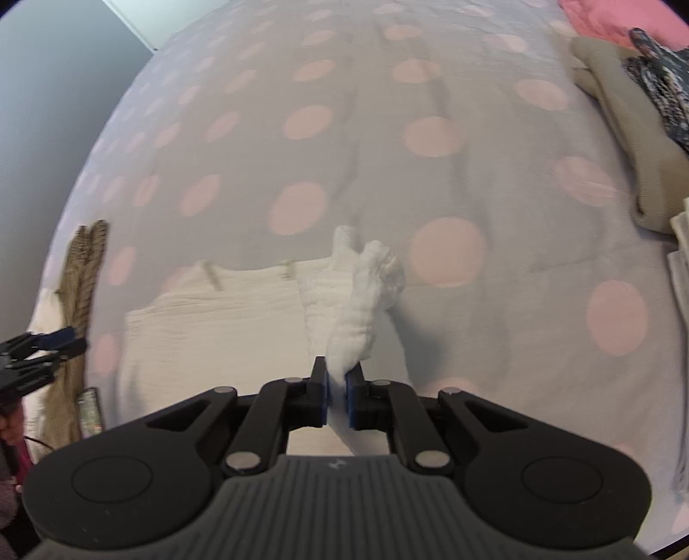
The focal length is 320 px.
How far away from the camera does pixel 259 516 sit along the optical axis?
0.137ft

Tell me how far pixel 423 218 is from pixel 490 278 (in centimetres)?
9.1

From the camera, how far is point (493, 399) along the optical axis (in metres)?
0.241

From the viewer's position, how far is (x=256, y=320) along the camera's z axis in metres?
0.330

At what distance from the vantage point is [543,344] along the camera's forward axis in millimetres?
239

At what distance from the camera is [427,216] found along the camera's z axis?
1.027ft

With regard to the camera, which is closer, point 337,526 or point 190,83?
point 337,526

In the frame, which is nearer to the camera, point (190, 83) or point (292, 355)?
point (292, 355)

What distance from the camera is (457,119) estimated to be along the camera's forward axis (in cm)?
34.2

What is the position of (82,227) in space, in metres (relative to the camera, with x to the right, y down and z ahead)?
(-0.569, -0.137, 0.533)

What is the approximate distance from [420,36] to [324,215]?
15.83 inches

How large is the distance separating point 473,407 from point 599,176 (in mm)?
348

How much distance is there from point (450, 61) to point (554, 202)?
28.6 cm

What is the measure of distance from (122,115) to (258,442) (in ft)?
4.013

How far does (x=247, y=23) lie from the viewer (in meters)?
0.707

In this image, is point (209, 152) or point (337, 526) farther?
point (209, 152)

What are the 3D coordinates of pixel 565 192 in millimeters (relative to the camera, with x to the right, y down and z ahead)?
(237, -103, 270)

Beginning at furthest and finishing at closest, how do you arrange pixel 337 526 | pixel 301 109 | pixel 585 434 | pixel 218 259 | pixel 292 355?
pixel 301 109 → pixel 218 259 → pixel 292 355 → pixel 585 434 → pixel 337 526

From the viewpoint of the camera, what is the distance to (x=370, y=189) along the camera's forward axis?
0.345 meters

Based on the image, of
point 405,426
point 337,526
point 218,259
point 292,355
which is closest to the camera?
point 337,526

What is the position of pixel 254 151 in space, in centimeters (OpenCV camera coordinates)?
(-12.6, -20.2, 43.1)

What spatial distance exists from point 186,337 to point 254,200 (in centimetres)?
19.1

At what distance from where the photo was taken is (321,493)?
0.158 feet
